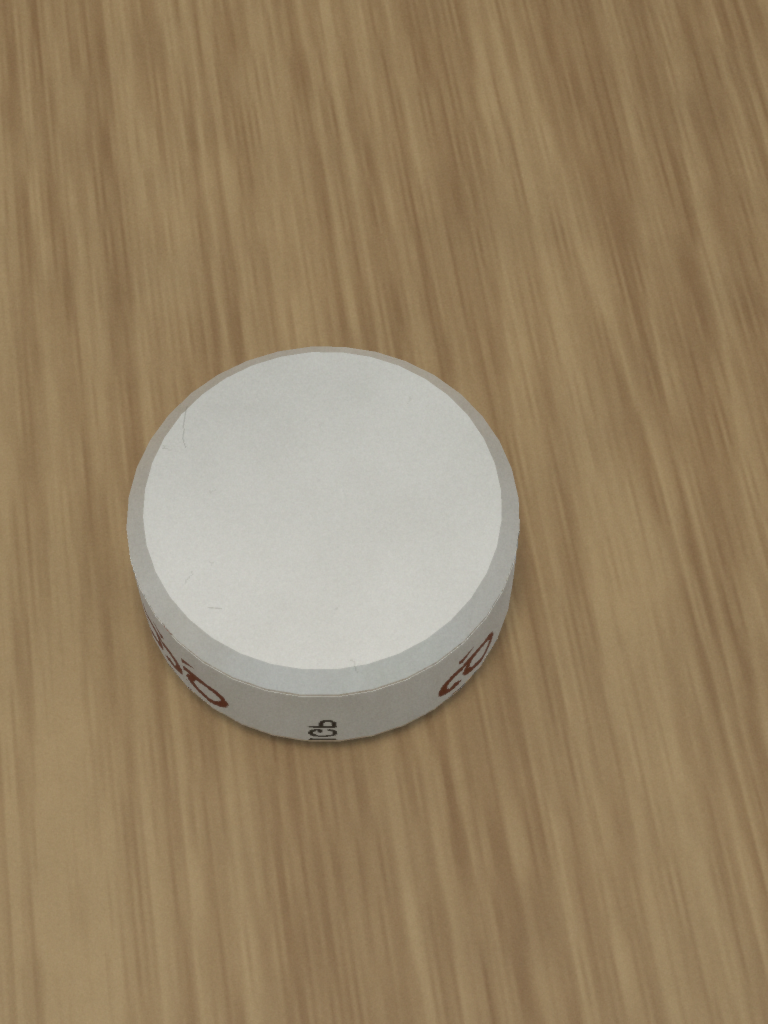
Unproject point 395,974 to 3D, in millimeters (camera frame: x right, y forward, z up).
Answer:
(2, 402, -96)

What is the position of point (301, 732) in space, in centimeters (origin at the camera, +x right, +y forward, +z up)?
(-1.8, 41.7, -4.8)

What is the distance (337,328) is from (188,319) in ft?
0.121

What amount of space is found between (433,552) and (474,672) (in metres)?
0.035

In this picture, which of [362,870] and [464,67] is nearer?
[362,870]

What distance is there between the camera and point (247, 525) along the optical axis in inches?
16.20

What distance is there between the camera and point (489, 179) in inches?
19.57

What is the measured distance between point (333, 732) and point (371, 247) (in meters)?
0.135

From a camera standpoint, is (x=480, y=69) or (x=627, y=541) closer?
(x=627, y=541)

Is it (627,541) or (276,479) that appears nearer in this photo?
(276,479)

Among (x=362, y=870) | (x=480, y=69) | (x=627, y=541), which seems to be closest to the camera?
(x=362, y=870)

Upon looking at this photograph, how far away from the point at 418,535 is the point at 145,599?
2.35 inches

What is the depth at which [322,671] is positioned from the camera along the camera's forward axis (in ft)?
1.300

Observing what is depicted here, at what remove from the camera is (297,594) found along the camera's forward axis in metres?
0.404

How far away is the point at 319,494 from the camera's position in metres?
0.415

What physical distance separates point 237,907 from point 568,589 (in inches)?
4.11

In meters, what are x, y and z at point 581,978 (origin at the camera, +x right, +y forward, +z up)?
(0.041, 0.402, -0.097)

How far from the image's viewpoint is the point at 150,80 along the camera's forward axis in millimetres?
512

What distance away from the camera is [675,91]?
51.0 centimetres

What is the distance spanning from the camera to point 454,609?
402 mm

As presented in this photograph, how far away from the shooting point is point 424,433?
422mm

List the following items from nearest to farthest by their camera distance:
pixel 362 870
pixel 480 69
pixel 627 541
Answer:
1. pixel 362 870
2. pixel 627 541
3. pixel 480 69
